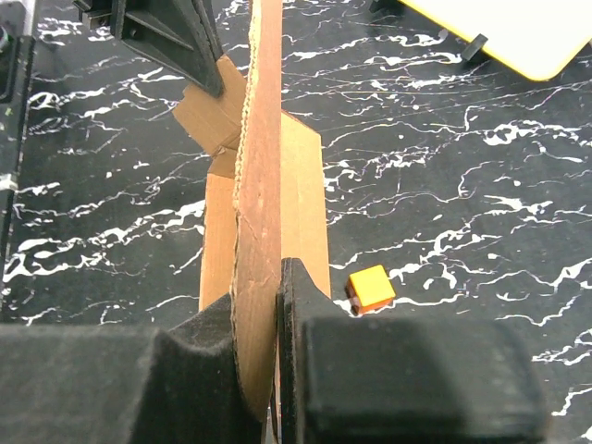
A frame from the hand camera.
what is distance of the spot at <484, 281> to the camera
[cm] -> Looks like 32.1 cm.
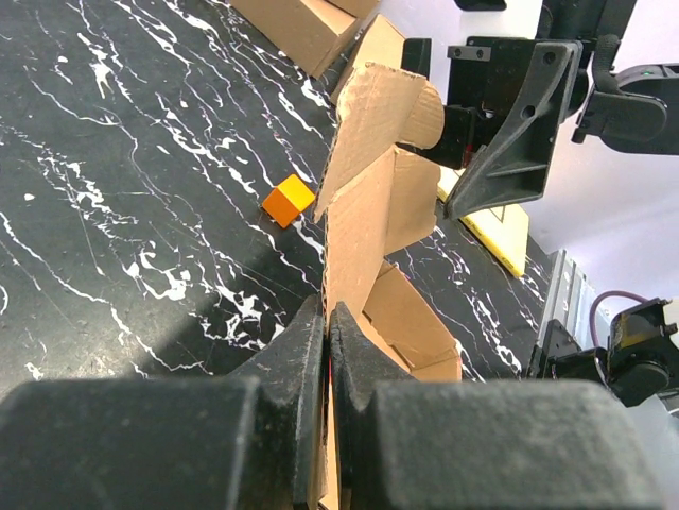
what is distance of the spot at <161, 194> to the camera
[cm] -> Looks like 30.6 cm.
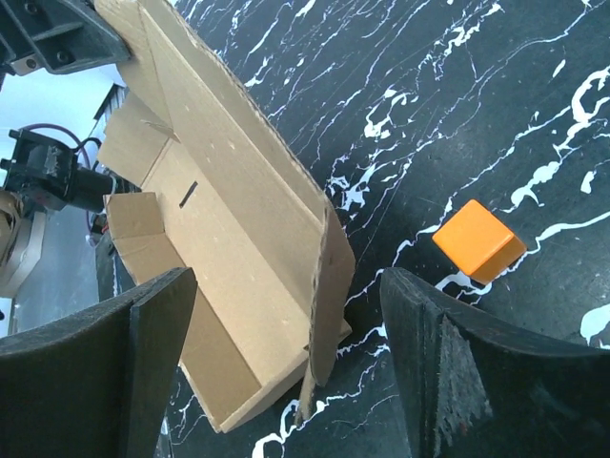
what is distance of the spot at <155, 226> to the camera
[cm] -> Looks like 34.4 cm.
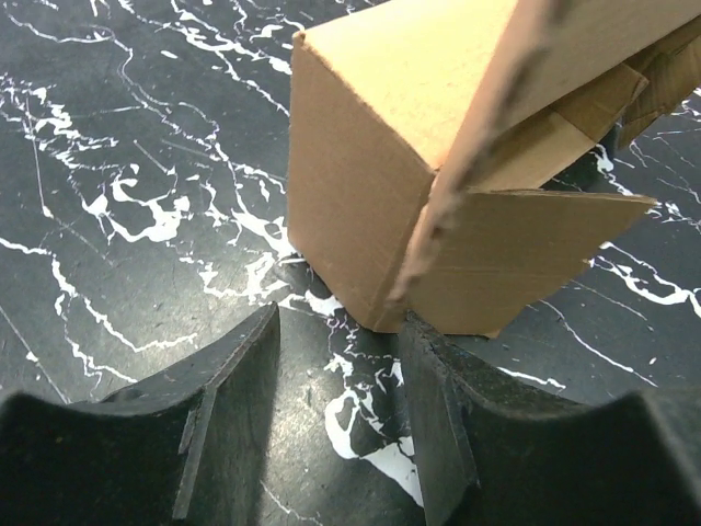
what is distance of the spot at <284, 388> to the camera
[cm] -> Looks like 14.9 cm.
